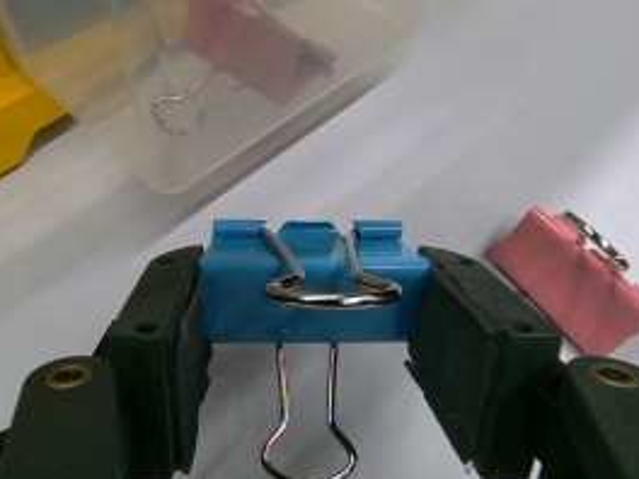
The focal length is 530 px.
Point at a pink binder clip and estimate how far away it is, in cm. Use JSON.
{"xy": [565, 272], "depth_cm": 14.2}
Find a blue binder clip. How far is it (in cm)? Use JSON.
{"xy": [306, 276], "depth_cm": 9.6}
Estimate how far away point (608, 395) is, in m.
0.065
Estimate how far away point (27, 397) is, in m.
0.067
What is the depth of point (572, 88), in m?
0.208
